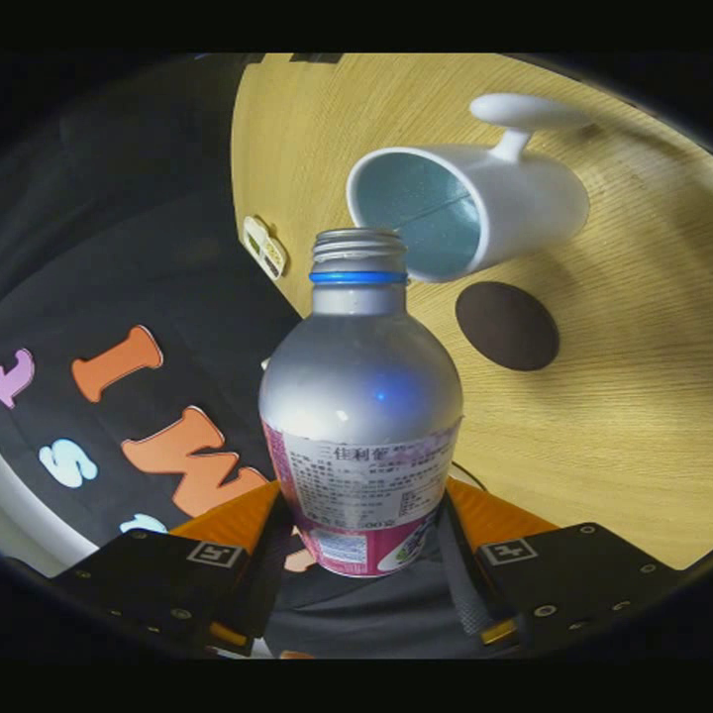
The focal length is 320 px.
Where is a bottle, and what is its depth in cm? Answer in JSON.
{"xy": [359, 384], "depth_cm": 7.8}
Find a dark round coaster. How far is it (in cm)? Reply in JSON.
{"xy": [505, 318], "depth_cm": 21.0}
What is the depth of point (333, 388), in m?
0.078
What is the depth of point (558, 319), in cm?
17.1
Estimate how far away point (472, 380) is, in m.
0.295
